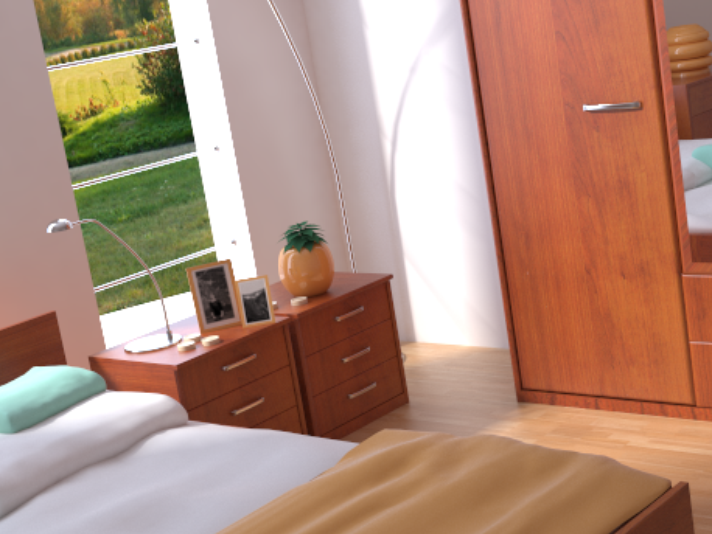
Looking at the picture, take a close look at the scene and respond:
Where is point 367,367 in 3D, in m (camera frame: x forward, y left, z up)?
(4.27, -0.04, -0.31)

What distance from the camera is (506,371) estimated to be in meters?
4.56

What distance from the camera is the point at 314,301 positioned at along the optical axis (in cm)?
413

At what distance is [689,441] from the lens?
3.69 meters

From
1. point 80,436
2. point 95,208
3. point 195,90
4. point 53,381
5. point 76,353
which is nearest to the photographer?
point 80,436

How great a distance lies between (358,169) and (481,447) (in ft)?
7.39

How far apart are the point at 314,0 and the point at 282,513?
2.65 m

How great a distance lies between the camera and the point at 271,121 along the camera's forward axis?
491 cm

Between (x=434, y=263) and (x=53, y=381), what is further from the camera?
(x=434, y=263)

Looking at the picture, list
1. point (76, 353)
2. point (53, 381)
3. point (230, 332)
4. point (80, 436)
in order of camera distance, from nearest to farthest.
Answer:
1. point (80, 436)
2. point (53, 381)
3. point (230, 332)
4. point (76, 353)

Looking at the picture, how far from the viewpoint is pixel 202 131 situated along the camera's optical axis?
16.0 feet

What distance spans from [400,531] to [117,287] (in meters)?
4.18

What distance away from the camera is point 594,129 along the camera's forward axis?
380 centimetres

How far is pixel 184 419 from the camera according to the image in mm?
3550

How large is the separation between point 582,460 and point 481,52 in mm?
1562

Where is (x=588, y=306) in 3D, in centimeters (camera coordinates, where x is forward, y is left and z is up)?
(398, -68, -12)

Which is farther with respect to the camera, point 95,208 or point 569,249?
point 95,208

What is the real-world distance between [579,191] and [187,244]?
3178 millimetres

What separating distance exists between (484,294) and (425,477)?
2.05 meters

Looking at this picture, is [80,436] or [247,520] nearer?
[247,520]

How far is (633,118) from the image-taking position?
12.2ft

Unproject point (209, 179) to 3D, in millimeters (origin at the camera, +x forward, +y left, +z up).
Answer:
(4904, 516, 310)

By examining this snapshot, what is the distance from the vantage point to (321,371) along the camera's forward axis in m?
4.12
